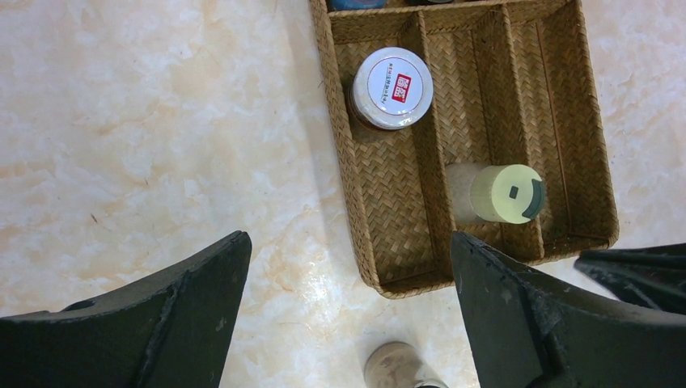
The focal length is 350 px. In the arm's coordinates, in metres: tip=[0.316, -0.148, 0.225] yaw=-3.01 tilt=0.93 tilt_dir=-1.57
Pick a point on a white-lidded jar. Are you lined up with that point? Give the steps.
White-lidded jar: pixel (391, 89)
Spot straight below the gripper: (314, 222)
Gap right in the picture ≈ 0.051 m
Gap up in the picture ≈ 0.104 m
Picture right, in the arm's axes = (cos(yaw), sin(yaw)) = (cos(-3.01), sin(-3.01)) = (-0.991, -0.131)
Picture up, in the arm's axes = (-sin(yaw), cos(yaw)) = (0.131, -0.991)
Move = gap right × picture right + gap up × picture up = 0.051 × (-0.991, -0.131) + 0.104 × (0.131, -0.991) = (-0.037, -0.110) m
New position = tip + move = (0.316, -0.148) + (-0.037, -0.110) = (0.279, -0.258) m
Length of the move = √((-0.037)² + (-0.110)²) = 0.116 m
Lined up (within 0.02 m)? 0.116 ≥ 0.02, so no
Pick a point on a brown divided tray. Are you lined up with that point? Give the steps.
Brown divided tray: pixel (513, 113)
Spot straight below the gripper: (314, 222)
Gap right in the picture ≈ 0.189 m
Gap up in the picture ≈ 0.106 m
Picture right, in the arm's axes = (cos(yaw), sin(yaw)) = (cos(-3.01), sin(-3.01)) = (-0.991, -0.131)
Picture up, in the arm's axes = (-sin(yaw), cos(yaw)) = (0.131, -0.991)
Move = gap right × picture right + gap up × picture up = 0.189 × (-0.991, -0.131) + 0.106 × (0.131, -0.991) = (-0.173, -0.130) m
New position = tip + move = (0.316, -0.148) + (-0.173, -0.130) = (0.143, -0.278) m
Length of the move = √((-0.173)² + (-0.130)²) = 0.216 m
Lined up (within 0.02 m)? 0.216 ≥ 0.02, so no
